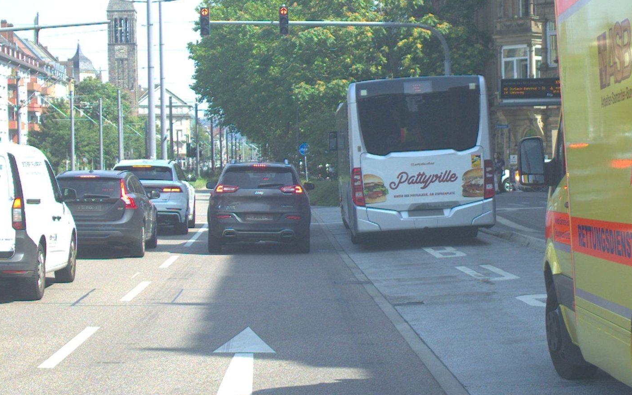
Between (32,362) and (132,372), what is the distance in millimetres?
938

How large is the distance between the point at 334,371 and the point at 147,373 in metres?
1.40

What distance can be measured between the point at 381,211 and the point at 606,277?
732 inches

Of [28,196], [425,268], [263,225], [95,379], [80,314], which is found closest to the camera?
[95,379]

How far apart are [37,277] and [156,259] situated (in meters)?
8.14

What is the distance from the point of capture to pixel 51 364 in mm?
11910

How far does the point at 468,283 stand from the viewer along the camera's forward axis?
19550 millimetres

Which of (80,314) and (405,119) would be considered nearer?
(80,314)

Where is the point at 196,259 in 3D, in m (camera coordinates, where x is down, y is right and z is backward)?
(1.02, -1.98, -25.36)

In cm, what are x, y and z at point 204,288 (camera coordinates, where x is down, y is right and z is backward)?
(115, -141, -1941)

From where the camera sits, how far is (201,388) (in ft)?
34.8

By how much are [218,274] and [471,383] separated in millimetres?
11457

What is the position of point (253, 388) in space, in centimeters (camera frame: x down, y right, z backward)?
(131, -44, -1069)

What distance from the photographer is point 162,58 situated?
65261 millimetres

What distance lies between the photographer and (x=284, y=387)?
10.7 meters

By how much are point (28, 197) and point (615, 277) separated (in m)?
10.0

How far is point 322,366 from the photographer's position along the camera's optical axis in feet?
38.9

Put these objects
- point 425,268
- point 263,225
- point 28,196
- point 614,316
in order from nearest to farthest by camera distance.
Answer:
point 614,316 < point 28,196 < point 425,268 < point 263,225

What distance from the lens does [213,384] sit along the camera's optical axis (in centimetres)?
1088

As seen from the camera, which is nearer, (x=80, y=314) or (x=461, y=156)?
(x=80, y=314)

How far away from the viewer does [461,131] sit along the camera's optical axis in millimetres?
26984

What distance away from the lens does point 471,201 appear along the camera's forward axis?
88.5ft

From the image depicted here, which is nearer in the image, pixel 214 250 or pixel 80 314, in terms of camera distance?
pixel 80 314
